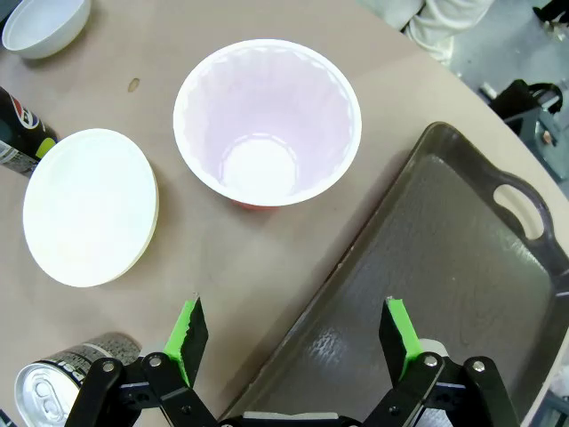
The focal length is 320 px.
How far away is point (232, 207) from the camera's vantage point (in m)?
0.257

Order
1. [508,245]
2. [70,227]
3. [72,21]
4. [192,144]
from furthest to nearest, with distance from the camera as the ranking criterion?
[508,245] > [72,21] > [70,227] > [192,144]

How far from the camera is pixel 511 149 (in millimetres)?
306

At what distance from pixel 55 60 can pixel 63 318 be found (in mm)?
267

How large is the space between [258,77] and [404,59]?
8.07 inches

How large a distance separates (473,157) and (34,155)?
0.392 m

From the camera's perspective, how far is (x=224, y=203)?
0.256 meters

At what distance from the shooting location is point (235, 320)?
9.57 inches

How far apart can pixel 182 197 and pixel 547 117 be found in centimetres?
155.2

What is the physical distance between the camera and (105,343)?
0.667ft

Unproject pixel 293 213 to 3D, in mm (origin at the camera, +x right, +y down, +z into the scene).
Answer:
(7, -6, 262)

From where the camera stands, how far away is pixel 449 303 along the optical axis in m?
0.263

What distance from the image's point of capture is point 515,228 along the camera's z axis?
11.17 inches

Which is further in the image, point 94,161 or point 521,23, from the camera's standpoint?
point 521,23

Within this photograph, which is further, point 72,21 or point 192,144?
point 72,21

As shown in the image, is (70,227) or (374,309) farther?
(374,309)

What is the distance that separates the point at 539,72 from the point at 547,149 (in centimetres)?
121.6

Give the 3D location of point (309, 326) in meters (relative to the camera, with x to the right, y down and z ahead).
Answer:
(0.019, 0.084, 0.245)

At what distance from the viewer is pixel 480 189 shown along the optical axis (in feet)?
0.918

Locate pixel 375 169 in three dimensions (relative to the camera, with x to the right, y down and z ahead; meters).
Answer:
(0.080, -0.046, 0.277)

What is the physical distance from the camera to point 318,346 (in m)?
0.243

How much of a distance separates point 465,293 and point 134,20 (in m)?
0.438

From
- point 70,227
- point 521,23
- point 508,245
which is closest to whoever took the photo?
point 70,227
